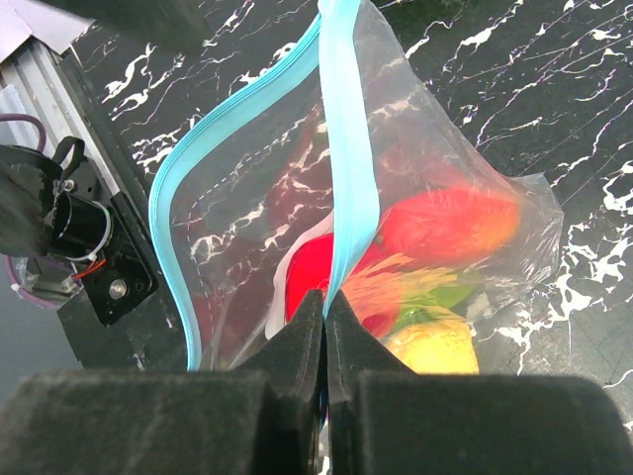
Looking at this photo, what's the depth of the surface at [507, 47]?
about 38.1 cm
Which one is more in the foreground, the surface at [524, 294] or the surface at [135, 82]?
the surface at [524, 294]
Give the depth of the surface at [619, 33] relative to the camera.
about 35.4 cm
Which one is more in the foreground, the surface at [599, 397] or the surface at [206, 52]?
the surface at [599, 397]
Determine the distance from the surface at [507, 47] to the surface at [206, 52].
about 32.1 cm
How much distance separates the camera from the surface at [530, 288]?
about 32.4 cm
